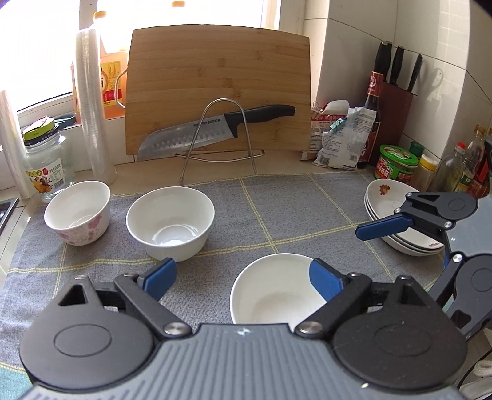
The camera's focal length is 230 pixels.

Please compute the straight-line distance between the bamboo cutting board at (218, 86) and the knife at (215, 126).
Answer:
3.0 inches.
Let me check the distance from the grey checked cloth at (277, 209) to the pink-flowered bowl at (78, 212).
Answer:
12.9 inches.
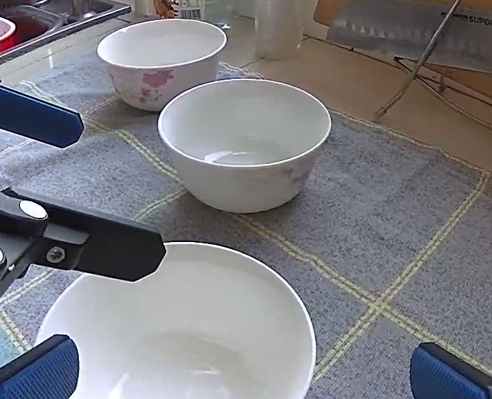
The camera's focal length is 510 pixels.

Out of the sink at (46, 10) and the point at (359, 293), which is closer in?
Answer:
The point at (359, 293).
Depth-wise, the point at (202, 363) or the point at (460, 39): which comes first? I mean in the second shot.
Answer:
The point at (202, 363).
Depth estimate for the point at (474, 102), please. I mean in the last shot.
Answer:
17.6 inches.
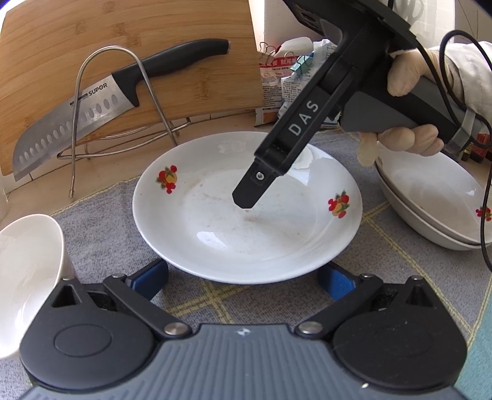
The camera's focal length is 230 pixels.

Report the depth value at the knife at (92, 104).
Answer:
7.4 inches.
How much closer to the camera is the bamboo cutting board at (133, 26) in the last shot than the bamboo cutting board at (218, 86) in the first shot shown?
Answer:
7.6 inches.
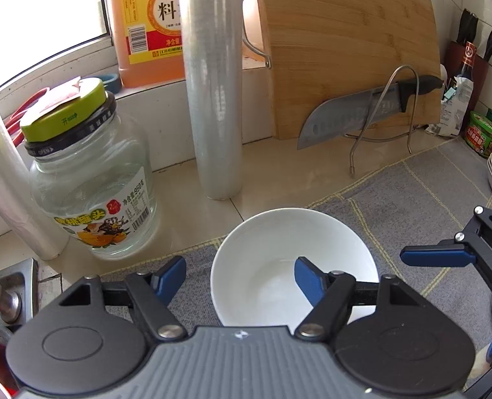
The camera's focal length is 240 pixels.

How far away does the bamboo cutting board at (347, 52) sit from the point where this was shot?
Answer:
8.6 inches.
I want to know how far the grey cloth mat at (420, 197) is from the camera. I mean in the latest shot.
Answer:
10.5 inches.
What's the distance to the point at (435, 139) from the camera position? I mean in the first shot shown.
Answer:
16.2 inches.
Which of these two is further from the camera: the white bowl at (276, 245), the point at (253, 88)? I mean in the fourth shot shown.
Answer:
The point at (253, 88).
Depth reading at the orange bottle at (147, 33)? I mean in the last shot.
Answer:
7.2 inches.
